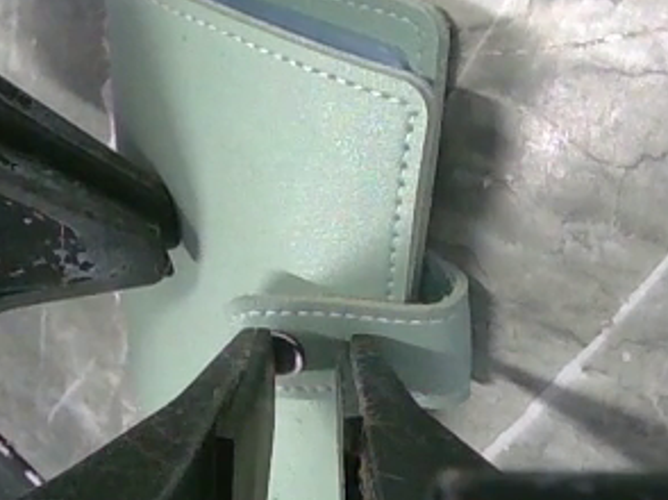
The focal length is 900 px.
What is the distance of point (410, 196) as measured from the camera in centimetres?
13.2

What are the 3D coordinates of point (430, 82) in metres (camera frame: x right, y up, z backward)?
(0.014, 0.025, -0.131)

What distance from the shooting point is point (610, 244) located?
128 millimetres

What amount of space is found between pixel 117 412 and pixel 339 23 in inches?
5.94

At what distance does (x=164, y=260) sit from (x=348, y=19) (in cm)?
5.7

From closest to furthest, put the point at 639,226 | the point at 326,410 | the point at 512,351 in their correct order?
the point at 639,226
the point at 512,351
the point at 326,410

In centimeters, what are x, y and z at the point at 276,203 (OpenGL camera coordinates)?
(-1.0, 0.8, -14.9)

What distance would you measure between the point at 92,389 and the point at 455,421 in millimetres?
135

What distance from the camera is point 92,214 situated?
156 mm

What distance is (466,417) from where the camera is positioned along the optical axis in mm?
159

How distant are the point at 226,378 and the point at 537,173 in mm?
54

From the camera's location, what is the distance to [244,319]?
159mm

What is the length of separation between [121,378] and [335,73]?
14.1cm

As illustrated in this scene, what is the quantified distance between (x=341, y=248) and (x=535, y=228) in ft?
0.100

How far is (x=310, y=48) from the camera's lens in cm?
13.4

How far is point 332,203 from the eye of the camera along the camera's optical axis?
0.141 meters

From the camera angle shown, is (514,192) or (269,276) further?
(269,276)

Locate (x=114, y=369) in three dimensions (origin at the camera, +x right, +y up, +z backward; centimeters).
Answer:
(-6.0, -3.3, -24.6)

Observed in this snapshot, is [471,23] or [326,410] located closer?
[471,23]

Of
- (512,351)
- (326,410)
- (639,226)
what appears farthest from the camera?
(326,410)

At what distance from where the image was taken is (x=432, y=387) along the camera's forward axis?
5.83 inches

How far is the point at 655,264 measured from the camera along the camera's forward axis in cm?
12.4
